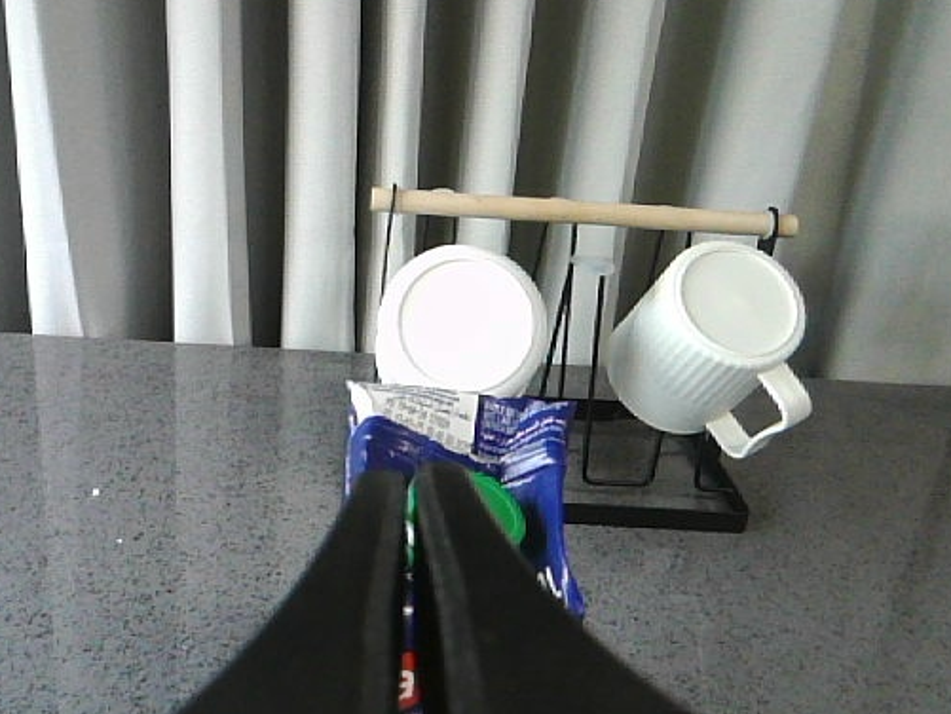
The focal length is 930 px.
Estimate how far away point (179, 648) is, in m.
0.430
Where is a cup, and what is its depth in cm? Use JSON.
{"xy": [714, 331], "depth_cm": 46.9}
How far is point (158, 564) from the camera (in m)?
0.480
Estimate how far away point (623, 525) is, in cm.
54.1
